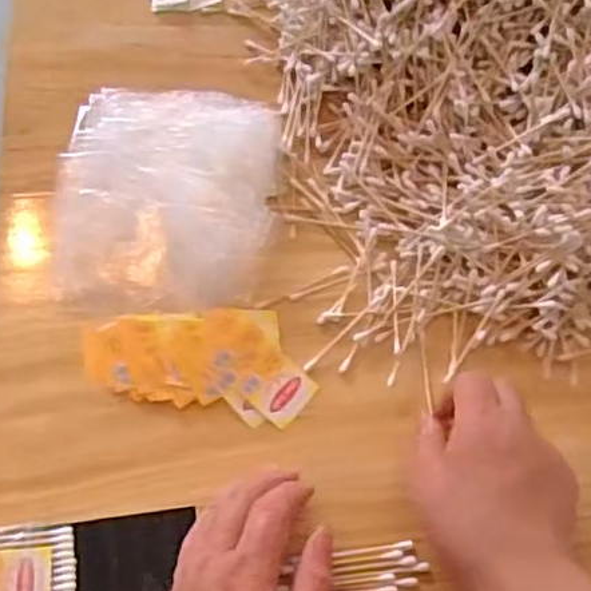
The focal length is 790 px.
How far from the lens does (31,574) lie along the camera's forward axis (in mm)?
449

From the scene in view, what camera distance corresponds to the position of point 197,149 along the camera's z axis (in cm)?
55.5

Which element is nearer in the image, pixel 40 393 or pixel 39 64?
pixel 40 393

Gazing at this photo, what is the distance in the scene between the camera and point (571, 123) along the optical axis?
55.8cm

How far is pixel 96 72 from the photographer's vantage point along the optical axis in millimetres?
622

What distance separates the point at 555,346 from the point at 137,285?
0.28m

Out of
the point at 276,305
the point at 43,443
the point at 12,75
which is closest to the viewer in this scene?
the point at 43,443

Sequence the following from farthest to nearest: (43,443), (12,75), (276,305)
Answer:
(12,75) > (276,305) > (43,443)

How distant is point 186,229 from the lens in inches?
21.11

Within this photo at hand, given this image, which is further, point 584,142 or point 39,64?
point 39,64

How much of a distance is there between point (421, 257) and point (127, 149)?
221mm

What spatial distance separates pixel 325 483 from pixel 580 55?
0.34 meters

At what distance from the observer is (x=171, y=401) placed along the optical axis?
50.1 cm

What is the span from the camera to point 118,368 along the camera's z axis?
505mm

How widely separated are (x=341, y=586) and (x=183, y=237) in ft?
0.80

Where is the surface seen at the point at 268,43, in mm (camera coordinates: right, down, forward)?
(-22, -203, 628)

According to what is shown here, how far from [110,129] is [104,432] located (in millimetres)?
223

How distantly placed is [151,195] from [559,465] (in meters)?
0.31

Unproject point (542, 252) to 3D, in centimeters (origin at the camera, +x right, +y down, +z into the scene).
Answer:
(16.0, -2.8, 51.8)

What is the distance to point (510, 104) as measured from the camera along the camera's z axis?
0.58m

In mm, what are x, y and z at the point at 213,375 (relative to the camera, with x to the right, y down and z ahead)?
(-53, 51, 506)

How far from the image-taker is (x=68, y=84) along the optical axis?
0.61 m
